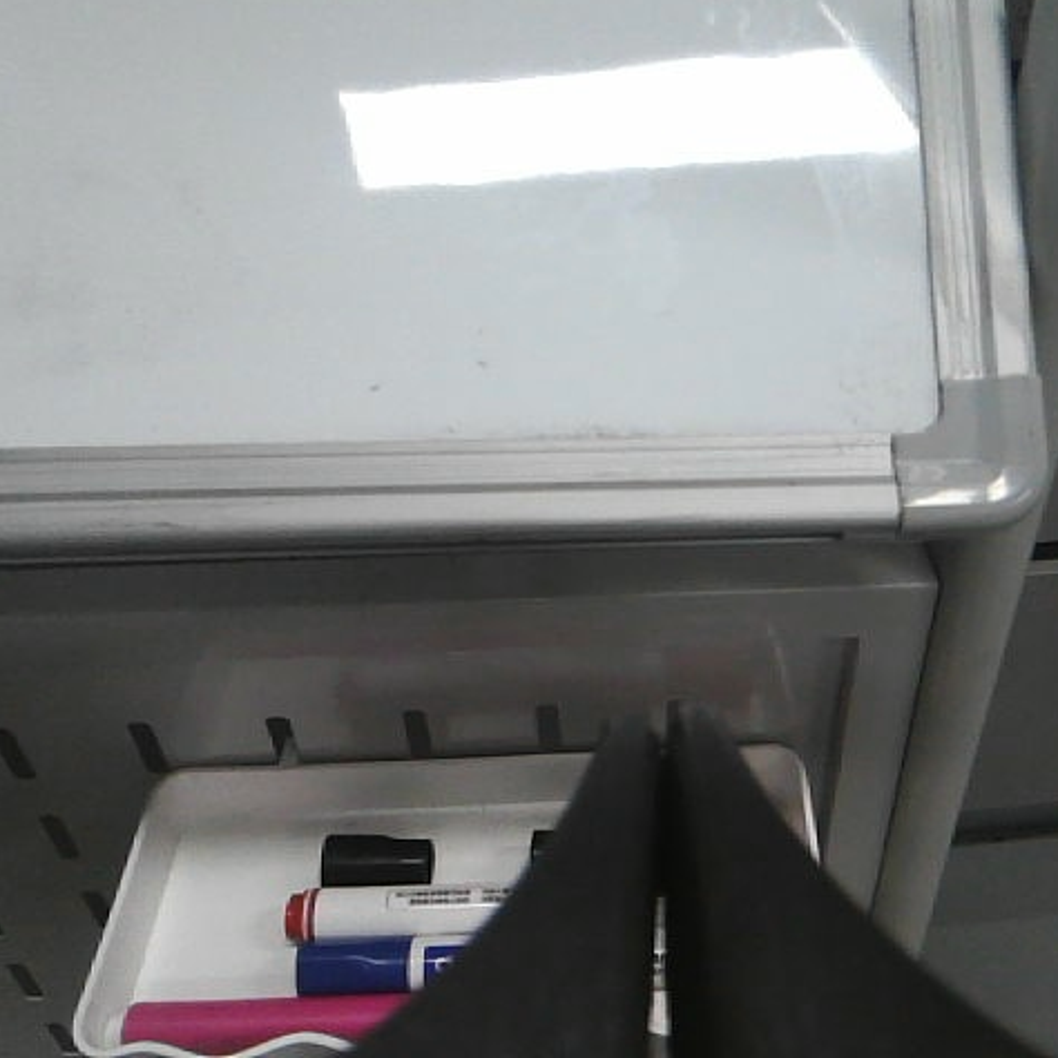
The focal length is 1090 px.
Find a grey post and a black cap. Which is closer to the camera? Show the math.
Grey post: at (967, 659), depth ~ 29.8 cm
Black cap: at (378, 858), depth ~ 32.8 cm
Depths: 29.8 < 32.8
Closer to the camera: grey post
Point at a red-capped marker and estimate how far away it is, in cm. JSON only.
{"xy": [391, 914], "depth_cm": 31.3}
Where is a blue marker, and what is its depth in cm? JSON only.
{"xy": [382, 965], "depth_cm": 30.2}
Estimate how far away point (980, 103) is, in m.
0.234
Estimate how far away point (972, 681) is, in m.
0.304
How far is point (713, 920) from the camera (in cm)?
7.6
